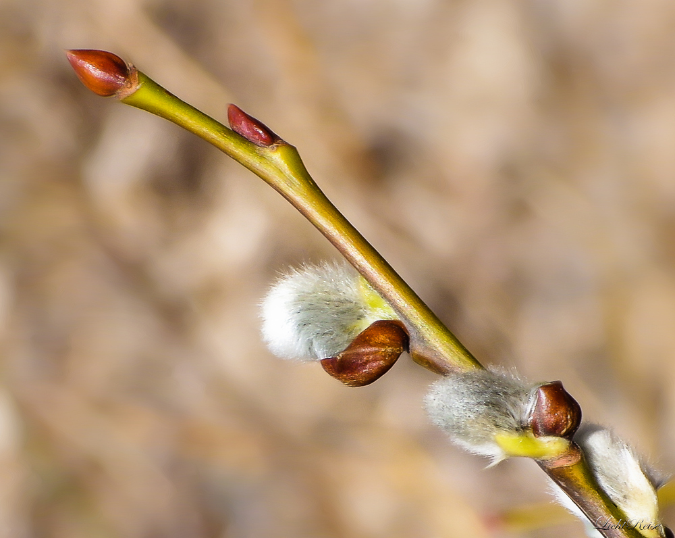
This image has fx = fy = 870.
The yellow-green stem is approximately 0.1 in in width.
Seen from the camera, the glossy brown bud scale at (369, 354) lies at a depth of 3.0 in.
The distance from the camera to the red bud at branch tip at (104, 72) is 3.0 in.
